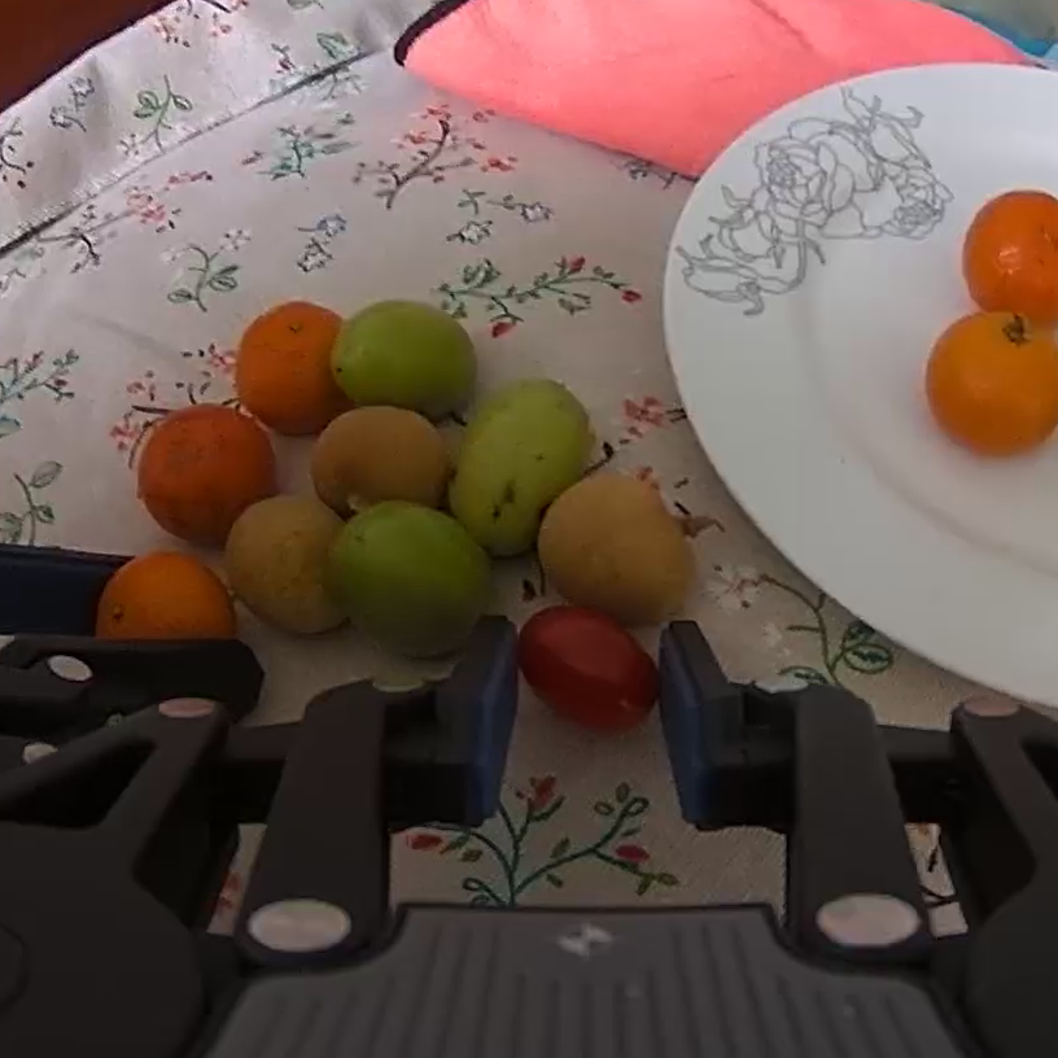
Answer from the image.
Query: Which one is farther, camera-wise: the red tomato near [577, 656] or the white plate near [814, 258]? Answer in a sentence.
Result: Comparing the red tomato near [577, 656] with the white plate near [814, 258], the object at greater depth is the white plate.
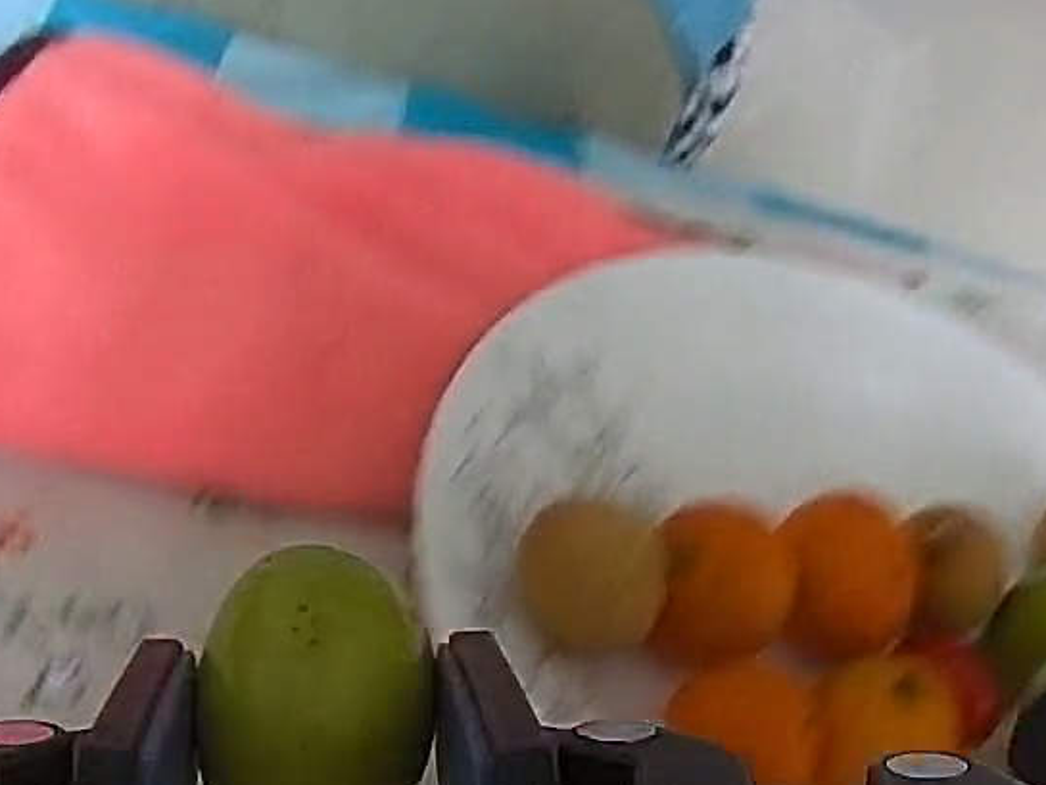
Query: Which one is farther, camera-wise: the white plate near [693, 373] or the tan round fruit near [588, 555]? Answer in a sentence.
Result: Comparing the white plate near [693, 373] with the tan round fruit near [588, 555], the object at greater depth is the white plate.
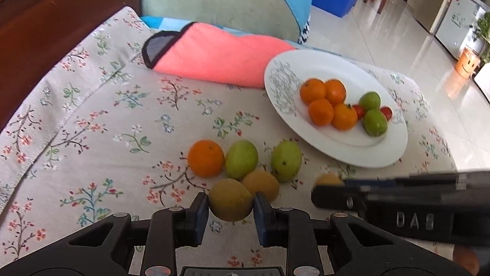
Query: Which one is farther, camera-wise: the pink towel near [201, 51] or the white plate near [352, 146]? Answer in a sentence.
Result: Comparing the pink towel near [201, 51] with the white plate near [352, 146], the object at greater depth is the pink towel.
